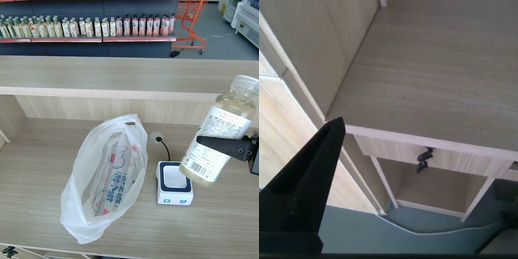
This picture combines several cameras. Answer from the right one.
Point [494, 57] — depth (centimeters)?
43.4 cm, roughly.

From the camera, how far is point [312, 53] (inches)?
About 13.4 in from the camera.

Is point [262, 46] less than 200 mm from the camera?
No

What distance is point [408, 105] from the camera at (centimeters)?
It's about 39.5 cm away.

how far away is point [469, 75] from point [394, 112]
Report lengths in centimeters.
Just about 15.7 cm.

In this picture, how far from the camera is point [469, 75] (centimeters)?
Close to 41.6 cm.

